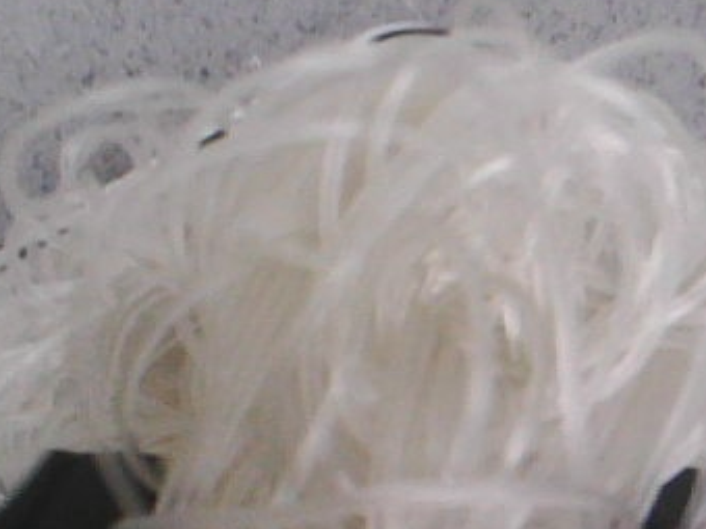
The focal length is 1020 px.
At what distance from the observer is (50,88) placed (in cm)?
23.0

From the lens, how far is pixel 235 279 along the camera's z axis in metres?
0.11

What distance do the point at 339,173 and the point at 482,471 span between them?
0.03m

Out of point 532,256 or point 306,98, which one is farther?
point 306,98

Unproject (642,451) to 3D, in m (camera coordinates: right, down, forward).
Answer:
(0.029, 0.018, 0.099)

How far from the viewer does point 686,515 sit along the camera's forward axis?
0.10 meters

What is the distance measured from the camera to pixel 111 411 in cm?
11.6

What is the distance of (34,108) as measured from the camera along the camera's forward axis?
22.8cm

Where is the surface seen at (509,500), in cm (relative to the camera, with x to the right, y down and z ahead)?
(1.5, 2.2, 9.5)

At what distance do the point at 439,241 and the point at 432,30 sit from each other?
15.3 cm

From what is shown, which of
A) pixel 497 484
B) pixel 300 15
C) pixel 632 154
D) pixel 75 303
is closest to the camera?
pixel 497 484

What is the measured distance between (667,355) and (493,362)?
0.02 m

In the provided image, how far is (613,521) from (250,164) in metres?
0.06

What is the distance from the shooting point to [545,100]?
0.12 m

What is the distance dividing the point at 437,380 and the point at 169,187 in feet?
0.15

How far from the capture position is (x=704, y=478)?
9.7cm

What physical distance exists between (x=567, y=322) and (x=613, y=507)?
1.9cm

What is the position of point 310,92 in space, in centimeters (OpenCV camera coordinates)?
(-0.5, -2.2, 12.9)

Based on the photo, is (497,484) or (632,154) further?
(632,154)

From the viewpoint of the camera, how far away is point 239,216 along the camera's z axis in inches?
4.41

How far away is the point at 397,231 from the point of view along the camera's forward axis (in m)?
0.10

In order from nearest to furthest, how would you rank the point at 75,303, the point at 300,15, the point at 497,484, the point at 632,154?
the point at 497,484
the point at 632,154
the point at 75,303
the point at 300,15

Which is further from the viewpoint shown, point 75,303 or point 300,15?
point 300,15
